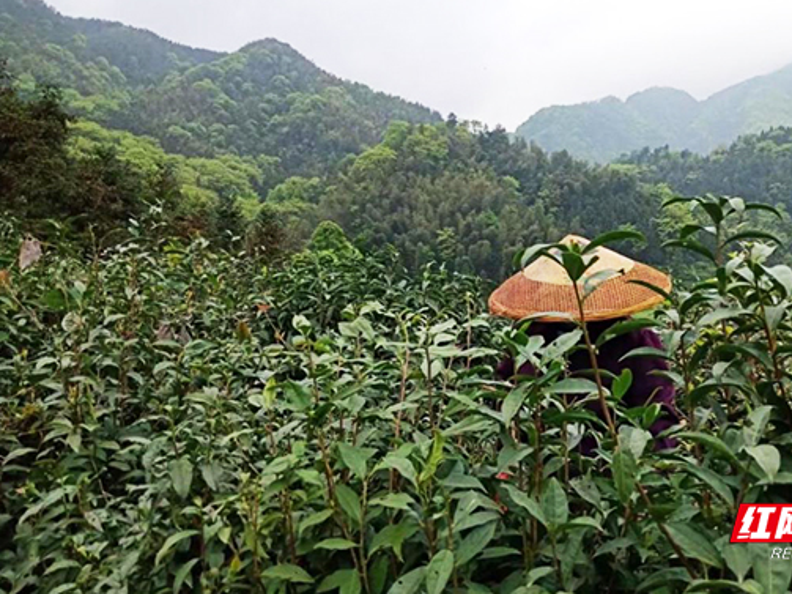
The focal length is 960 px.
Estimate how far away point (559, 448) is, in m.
1.543
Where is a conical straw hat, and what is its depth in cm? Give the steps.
Location: (561, 292)
Endpoints: (488, 298), (671, 282)
Apparent span = √((671 − 488)² + (298 − 282)²) = 184 px
Real span ≈ 45.0 cm
Distance from the camera = focal length × real span ÷ apparent span = 960 × 45.0 ÷ 184 = 234.8 cm
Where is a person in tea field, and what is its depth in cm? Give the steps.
Location: (599, 317)
Endpoints: (523, 270), (679, 415)
Apparent span = √((679 − 523)² + (415 − 270)²) = 213 px
Real span ≈ 52.0 cm
Distance from the camera = focal length × real span ÷ apparent span = 960 × 52.0 ÷ 213 = 234.4 cm
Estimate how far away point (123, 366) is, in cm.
231.7
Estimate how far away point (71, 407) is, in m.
2.084
